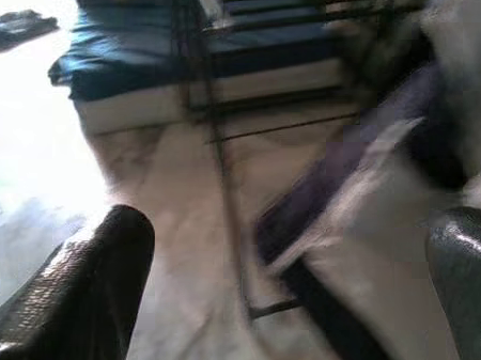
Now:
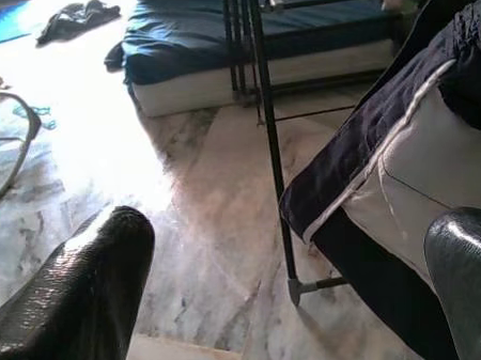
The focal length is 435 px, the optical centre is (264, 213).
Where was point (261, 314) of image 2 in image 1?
[216, 341]
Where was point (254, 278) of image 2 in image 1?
[208, 303]
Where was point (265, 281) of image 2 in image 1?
[219, 306]
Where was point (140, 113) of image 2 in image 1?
[85, 130]
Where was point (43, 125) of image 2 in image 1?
out of view
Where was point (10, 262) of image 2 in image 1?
out of view
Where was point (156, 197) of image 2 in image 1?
hidden
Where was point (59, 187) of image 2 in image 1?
out of view
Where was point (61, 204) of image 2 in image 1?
out of view
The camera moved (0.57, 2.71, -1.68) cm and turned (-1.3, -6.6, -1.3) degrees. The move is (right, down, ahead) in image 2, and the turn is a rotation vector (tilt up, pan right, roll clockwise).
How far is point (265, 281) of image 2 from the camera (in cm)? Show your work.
Match in image 1: (219, 306)
Lens distortion: small
With the camera's turn undone = (219, 306) rotated by (1.3, 6.6, 1.3) degrees = (267, 295)
Disparity in y = 295 - 281 = 14 px
Pixels from centre = 295 - 213 = 82 px
Depth = (focal length * move down - pixels from centre * move ahead) / disparity = (435 * 2.71 - 82 * (-1.68)) / 14 = (1178.85 - (-137.76)) / 14 = 1316.61 / 14 = 94.0 cm
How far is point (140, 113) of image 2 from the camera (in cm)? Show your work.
Match in image 1: (85, 130)
Lens distortion: small
With the camera's turn undone = (85, 130) rotated by (1.3, 6.6, 1.3) degrees = (142, 120)
Disparity in y = 120 - 113 = 7 px, too small to triangulate
Depth by eye ≈ 142.5 cm
